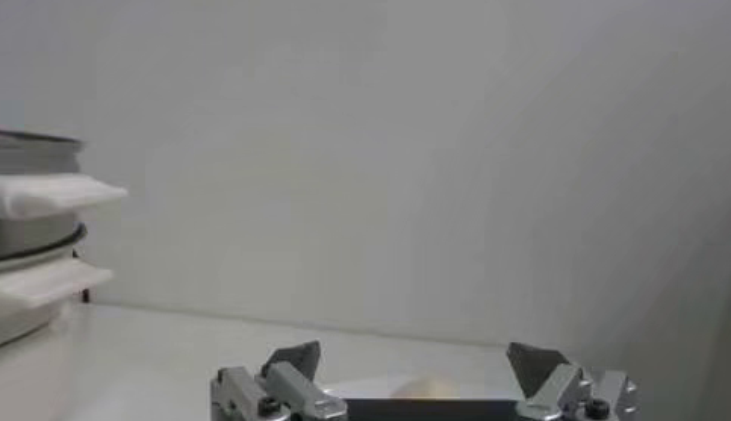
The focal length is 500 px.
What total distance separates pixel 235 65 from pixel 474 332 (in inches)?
17.67

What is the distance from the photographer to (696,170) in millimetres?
584

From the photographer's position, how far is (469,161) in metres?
0.612

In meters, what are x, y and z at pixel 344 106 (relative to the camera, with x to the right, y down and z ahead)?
(-0.025, -0.125, 0.621)

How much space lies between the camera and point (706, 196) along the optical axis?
1.925ft

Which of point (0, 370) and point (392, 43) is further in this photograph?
point (392, 43)

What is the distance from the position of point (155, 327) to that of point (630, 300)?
58.9cm

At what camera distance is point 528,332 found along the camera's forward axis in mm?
630

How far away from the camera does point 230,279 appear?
0.657 metres

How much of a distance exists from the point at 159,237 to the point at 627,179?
23.30 inches

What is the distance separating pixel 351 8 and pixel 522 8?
7.90 inches

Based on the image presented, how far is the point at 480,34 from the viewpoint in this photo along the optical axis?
0.595m

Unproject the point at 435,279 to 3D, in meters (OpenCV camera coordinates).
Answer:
(0.089, 0.088, 0.633)

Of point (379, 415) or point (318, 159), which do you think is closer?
point (379, 415)

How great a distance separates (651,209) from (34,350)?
25.03 inches

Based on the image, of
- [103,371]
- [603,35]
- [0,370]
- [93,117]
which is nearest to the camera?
[0,370]

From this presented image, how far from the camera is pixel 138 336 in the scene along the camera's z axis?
577 mm

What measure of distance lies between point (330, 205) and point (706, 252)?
1.545 feet

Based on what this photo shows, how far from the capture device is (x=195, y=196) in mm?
650

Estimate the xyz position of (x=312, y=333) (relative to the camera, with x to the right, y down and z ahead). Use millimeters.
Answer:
(-67, 159, 643)

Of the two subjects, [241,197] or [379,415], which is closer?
[379,415]

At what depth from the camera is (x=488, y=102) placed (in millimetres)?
602

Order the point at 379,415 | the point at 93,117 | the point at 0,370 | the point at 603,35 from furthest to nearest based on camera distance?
the point at 93,117
the point at 603,35
the point at 0,370
the point at 379,415
